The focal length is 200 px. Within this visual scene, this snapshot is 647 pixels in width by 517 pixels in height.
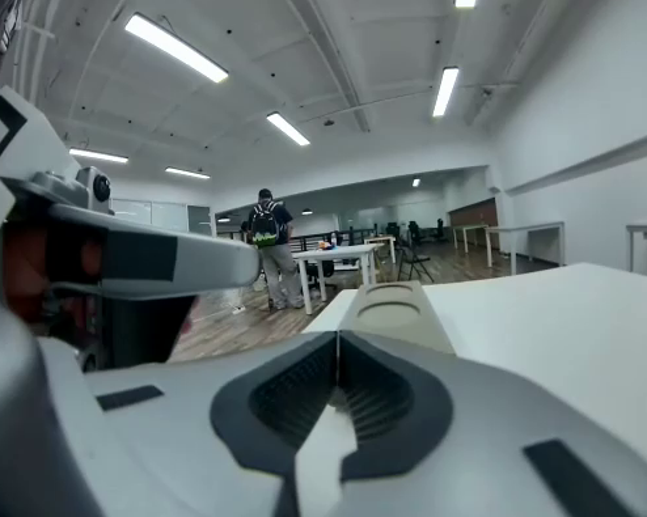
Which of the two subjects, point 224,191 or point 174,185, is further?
point 224,191

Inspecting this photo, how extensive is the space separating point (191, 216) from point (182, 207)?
38.1 centimetres

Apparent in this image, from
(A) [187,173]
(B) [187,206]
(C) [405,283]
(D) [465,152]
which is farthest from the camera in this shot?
(B) [187,206]

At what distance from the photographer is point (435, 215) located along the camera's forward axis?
5.01 metres

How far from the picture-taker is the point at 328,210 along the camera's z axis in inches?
229.85

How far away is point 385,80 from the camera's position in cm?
239.6

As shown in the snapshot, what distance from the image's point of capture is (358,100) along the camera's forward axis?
2880mm

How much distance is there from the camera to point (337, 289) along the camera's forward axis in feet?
10.62

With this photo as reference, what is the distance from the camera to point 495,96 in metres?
2.08

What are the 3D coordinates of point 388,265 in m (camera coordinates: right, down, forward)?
(1.564, 0.178, 4.642)

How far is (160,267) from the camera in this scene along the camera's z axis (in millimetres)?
79

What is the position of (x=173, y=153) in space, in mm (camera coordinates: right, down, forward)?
(-3924, -2552, 4028)

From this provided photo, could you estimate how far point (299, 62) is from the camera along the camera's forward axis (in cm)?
209.5

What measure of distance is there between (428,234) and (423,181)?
157.1cm

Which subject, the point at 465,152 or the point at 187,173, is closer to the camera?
the point at 465,152

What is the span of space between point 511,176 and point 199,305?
244.84 inches

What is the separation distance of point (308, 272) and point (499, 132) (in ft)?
15.24

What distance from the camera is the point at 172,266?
0.264 ft

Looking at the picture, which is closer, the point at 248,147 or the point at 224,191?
the point at 248,147

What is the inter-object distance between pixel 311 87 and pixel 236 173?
3687mm

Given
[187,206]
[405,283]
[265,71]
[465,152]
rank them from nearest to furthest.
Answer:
1. [405,283]
2. [265,71]
3. [465,152]
4. [187,206]

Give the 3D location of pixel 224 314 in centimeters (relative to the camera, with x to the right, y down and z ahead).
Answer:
(-138.3, 80.4, 263.8)

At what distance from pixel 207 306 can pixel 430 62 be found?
17.132 feet
